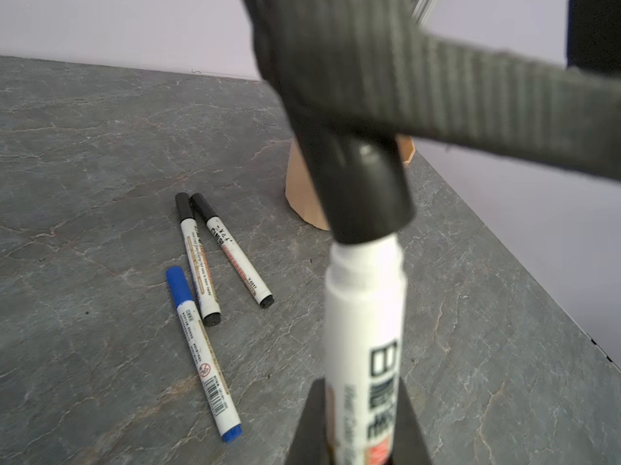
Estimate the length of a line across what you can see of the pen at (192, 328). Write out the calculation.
Physical size ≈ 13.7 cm
Opposite edges: (170, 267), (234, 439)
Size in pixels = √((234 − 170)² + (439 − 267)²) = 184 px
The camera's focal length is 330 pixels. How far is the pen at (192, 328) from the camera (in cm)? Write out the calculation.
Depth = focal length × physical size / size in pixels = 330 × 13.7 / 184 = 24.6 cm
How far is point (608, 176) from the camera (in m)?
0.04
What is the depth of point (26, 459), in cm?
18.6
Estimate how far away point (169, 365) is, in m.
0.24
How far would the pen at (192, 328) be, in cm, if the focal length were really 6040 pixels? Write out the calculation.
Depth = focal length × physical size / size in pixels = 6040 × 13.7 / 184 = 449.7 cm
